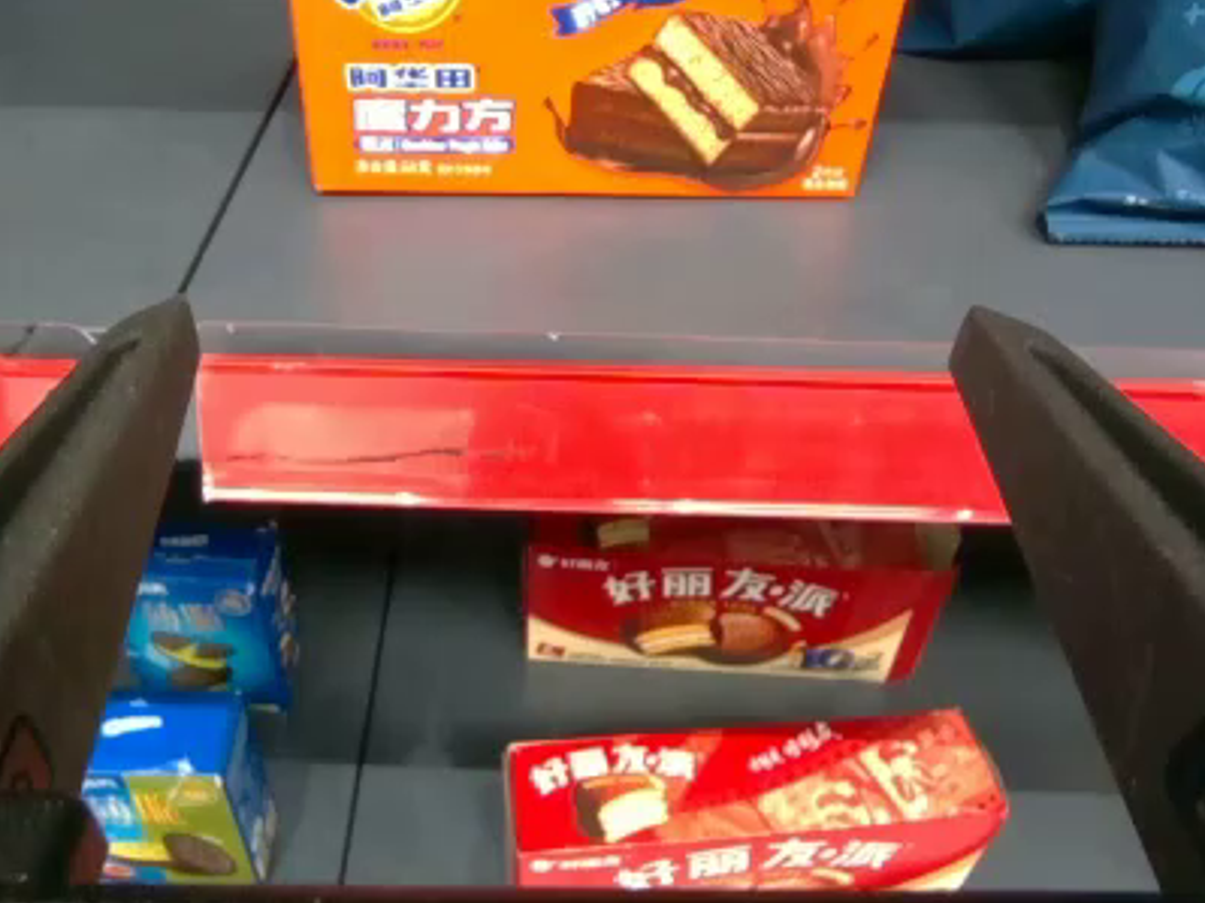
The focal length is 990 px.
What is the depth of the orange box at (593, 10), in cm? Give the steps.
Physical span ~ 18.3 cm
Endpoints: (291, 10), (901, 10)
Span in pixels = 901 - 291 = 610 px
Depth = focal length * physical span / span in pixels = 990 * 18.3 / 610 = 29.7 cm
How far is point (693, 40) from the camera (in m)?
0.30
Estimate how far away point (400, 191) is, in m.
0.33
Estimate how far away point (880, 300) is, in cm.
29.0
